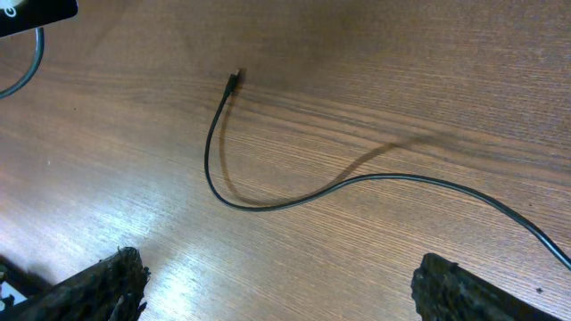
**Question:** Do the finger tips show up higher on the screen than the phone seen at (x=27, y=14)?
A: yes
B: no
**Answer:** B

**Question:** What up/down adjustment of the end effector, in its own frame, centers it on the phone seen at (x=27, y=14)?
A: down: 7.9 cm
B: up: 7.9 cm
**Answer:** B

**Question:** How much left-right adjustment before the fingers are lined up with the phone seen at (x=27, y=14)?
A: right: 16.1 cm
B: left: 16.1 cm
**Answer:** B

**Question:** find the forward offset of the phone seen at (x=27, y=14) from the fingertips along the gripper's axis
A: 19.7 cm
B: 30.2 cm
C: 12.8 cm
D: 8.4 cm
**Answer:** C

